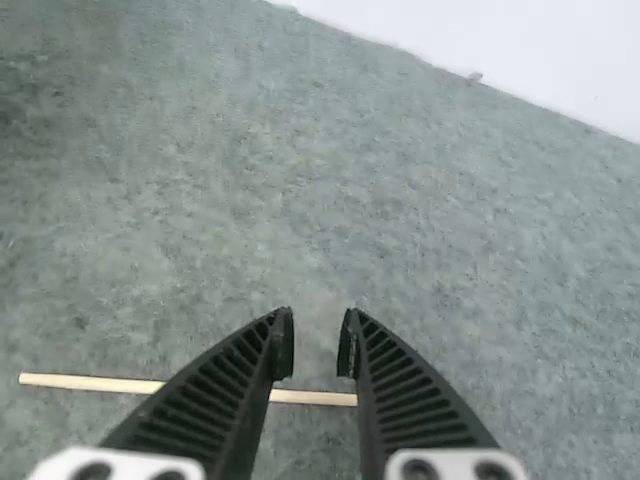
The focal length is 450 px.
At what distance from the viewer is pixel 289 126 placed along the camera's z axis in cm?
31.0

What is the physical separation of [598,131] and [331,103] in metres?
0.25

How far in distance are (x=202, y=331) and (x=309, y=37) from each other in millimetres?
265

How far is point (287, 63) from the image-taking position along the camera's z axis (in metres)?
0.35

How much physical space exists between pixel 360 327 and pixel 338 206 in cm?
16.4

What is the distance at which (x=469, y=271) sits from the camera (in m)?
0.28

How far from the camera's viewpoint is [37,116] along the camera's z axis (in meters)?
0.27

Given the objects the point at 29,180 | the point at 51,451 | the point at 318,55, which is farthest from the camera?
the point at 318,55

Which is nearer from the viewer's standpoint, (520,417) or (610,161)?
(520,417)

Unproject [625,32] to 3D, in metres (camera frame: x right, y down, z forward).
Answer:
(0.246, -0.163, 0.359)

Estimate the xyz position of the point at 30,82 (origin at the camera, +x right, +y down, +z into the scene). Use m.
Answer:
(-0.175, -0.095, 0.280)

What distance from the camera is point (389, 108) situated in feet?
1.14

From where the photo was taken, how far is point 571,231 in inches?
12.80

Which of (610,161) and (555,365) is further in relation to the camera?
(610,161)

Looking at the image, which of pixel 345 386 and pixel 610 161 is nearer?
pixel 345 386

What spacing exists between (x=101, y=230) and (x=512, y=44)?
350 mm

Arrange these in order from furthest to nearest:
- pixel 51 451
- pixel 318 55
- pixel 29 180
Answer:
1. pixel 318 55
2. pixel 29 180
3. pixel 51 451

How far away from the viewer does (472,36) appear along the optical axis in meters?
0.38

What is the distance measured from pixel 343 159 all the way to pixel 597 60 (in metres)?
0.25

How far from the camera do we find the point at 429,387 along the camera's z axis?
0.10 meters

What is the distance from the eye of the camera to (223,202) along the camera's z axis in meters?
0.26

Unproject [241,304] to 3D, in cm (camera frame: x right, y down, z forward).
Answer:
(-3.8, 3.5, 23.3)

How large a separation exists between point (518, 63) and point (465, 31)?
0.06m
